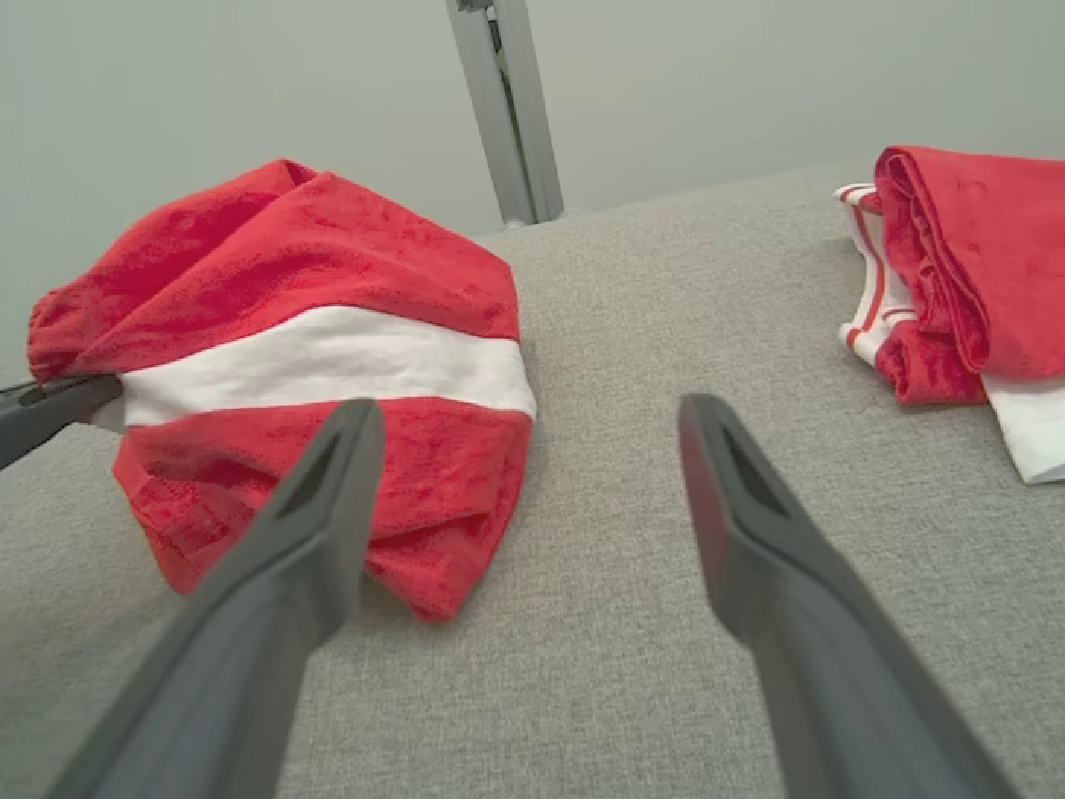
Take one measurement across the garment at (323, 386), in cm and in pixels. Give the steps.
Actual span ≈ 16.8 cm
Opposite edges: (28, 352), (535, 411)
Span in pixels = sqrt((535 - 28)^2 + (411 - 352)^2) = 510 px
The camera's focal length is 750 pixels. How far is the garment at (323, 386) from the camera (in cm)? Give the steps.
Distance = focal length * actual span / span in pixels = 750 * 16.8 / 510 = 24.7 cm
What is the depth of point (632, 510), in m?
0.262
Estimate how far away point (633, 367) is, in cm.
32.7
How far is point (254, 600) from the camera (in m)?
0.075
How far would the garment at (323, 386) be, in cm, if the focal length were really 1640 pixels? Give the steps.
Distance = focal length * actual span / span in pixels = 1640 * 16.8 / 510 = 54.0 cm
